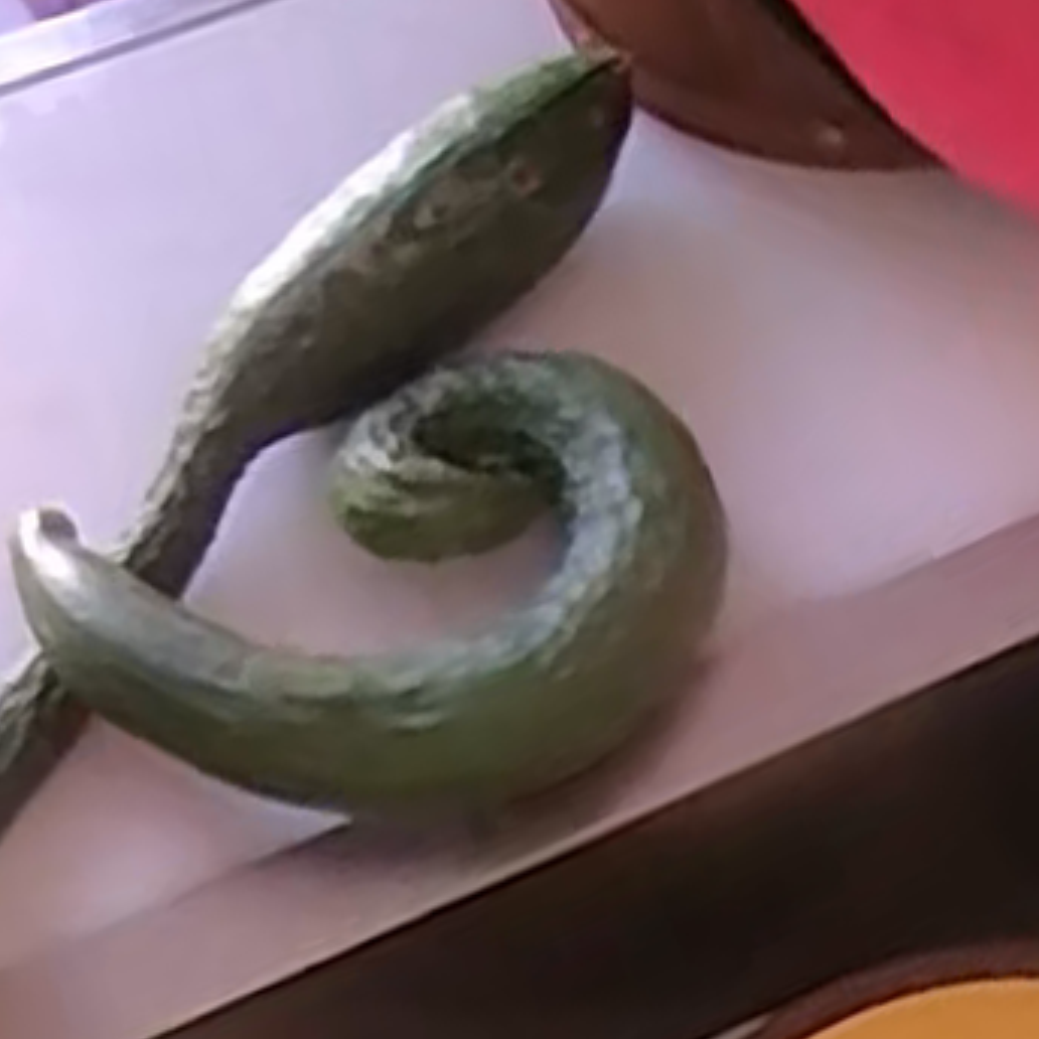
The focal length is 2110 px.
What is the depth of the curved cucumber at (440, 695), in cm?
38.0
